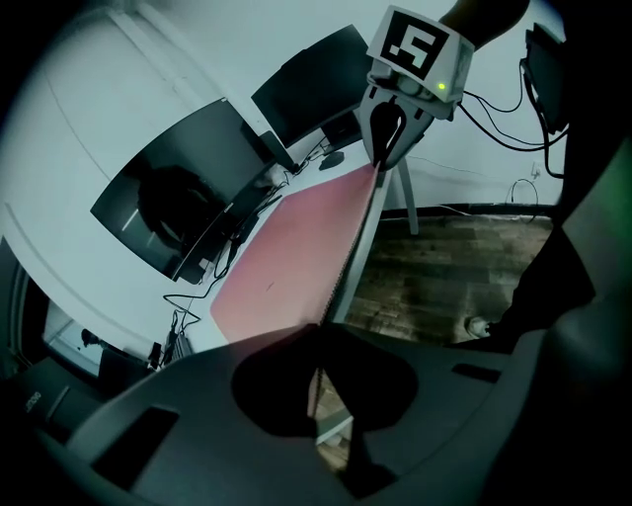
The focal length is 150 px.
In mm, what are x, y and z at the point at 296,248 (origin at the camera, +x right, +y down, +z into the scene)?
(-37, -7, 265)

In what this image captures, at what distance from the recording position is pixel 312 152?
2.591ft

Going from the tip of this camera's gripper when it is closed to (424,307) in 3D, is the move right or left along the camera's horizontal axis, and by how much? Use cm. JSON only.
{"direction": "right", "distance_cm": 59.6}

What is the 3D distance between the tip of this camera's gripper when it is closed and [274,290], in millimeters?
143

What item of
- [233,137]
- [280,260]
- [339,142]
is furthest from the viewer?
[339,142]

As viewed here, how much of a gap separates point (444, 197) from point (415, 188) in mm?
220

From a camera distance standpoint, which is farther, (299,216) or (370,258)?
(370,258)

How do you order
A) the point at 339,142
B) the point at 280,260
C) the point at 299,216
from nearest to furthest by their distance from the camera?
the point at 280,260, the point at 299,216, the point at 339,142

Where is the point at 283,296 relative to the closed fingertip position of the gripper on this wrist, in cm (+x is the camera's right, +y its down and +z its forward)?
(-5.6, 1.1, 9.7)

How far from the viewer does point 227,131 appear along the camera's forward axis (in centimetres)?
41.7

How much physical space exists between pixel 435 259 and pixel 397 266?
25.8cm

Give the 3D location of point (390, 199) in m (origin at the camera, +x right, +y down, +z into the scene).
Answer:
(0.569, -0.414, 1.052)

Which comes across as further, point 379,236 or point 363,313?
point 379,236

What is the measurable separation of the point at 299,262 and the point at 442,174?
104.6cm

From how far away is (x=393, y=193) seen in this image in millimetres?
1000

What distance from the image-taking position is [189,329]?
355 millimetres

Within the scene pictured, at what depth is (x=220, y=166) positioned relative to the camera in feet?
1.407

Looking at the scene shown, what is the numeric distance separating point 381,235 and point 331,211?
100.7 centimetres

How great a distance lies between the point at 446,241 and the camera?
81.7 cm

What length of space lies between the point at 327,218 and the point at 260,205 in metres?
0.486

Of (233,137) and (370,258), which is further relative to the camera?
(370,258)

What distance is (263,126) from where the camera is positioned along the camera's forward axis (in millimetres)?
654

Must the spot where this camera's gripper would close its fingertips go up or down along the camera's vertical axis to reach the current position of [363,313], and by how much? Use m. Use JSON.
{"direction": "down", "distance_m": 0.339}

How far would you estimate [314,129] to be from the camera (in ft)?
1.808

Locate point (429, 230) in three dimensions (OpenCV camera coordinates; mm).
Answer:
(818, -158, 935)

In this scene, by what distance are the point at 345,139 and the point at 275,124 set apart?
0.344 meters

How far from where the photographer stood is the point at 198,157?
36.9 cm
